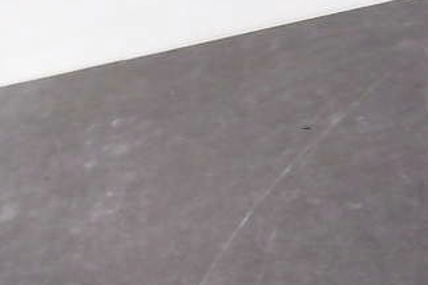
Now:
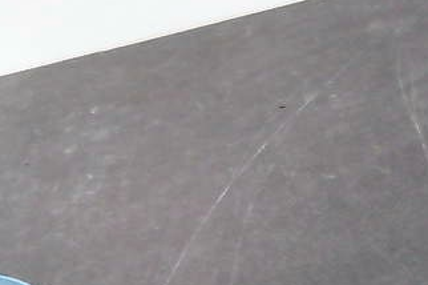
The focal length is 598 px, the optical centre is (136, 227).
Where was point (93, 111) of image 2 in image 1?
[114, 123]
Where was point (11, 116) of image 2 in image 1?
[31, 126]
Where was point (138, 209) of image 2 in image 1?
[158, 232]
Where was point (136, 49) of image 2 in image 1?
[158, 60]
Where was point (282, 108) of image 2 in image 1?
[307, 129]
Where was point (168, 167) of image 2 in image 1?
[189, 187]
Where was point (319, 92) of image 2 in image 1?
[346, 114]
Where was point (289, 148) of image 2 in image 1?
[313, 173]
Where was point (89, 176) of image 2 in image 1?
[109, 194]
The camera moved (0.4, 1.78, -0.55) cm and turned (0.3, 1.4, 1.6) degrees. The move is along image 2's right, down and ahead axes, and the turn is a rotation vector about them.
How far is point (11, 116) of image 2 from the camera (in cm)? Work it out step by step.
Same point in image 1: (31, 126)
Lens distortion: small
Corrected for the turn = (31, 126) rotated by (-0.3, -1.4, -1.6) degrees = (13, 132)
Disparity in y = 132 - 116 = 16 px
Pixels from centre = 132 - 227 = -95 px
Depth = (focal length × move down - pixels from centre × move ahead) / disparity = (598 × 1.78 - (-95) × (-0.55)) / 16 = (1064.44 - 52.25) / 16 = 1012.19 / 16 = 63.3 cm
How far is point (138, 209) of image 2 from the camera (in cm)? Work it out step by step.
Same point in image 1: (158, 232)
Lens distortion: small
Corrected for the turn = (158, 232) rotated by (-0.3, -1.4, -1.6) degrees = (144, 235)
Disparity in y = 235 - 209 = 26 px
Pixels from centre = 235 - 227 = 8 px
Depth = (focal length × move down - pixels from centre × move ahead) / disparity = (598 × 1.78 - 8 × (-0.55)) / 26 = (1064.44 - (-4.4)) / 26 = 1068.84 / 26 = 41.1 cm
